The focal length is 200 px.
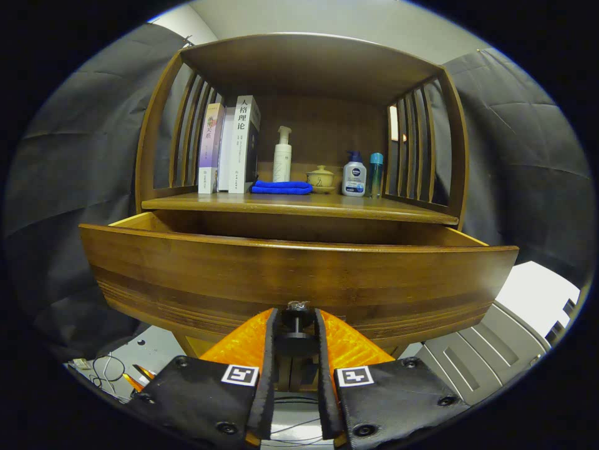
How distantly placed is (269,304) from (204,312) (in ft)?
0.206

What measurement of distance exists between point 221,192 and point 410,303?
40.3cm

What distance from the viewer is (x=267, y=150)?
547 millimetres

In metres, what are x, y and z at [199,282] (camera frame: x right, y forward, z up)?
(-0.079, 0.143, -0.052)

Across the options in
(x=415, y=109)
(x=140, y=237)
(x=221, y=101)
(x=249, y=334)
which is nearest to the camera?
(x=249, y=334)

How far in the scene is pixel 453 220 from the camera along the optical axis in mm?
261

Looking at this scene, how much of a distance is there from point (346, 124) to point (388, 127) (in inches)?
5.06

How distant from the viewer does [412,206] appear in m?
0.372

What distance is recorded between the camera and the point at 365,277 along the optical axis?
140 mm

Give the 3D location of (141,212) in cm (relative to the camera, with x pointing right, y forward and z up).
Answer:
(-24.8, 25.2, 2.6)

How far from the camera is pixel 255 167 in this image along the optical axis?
531mm

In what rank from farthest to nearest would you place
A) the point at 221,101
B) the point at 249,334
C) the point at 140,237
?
the point at 221,101, the point at 140,237, the point at 249,334

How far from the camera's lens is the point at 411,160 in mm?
415

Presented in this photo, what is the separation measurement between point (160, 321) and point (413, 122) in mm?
628

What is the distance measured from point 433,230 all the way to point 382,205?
0.345ft

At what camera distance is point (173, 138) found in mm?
317

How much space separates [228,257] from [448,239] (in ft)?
0.986

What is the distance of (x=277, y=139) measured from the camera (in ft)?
1.771

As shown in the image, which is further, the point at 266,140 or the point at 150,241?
the point at 266,140

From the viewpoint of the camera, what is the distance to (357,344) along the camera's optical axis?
87 mm

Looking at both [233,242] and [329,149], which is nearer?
[233,242]

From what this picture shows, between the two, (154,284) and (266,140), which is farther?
(266,140)

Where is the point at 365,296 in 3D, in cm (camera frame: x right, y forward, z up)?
(5.1, 14.4, -6.3)
